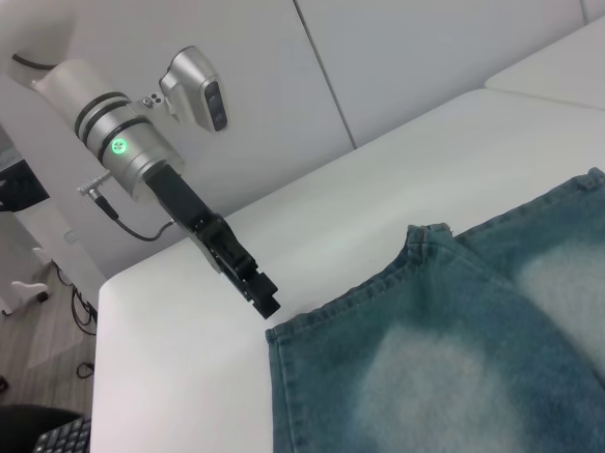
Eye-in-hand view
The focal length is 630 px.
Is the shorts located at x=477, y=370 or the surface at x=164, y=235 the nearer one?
The shorts located at x=477, y=370 sits closer.

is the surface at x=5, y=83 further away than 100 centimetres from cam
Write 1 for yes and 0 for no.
0

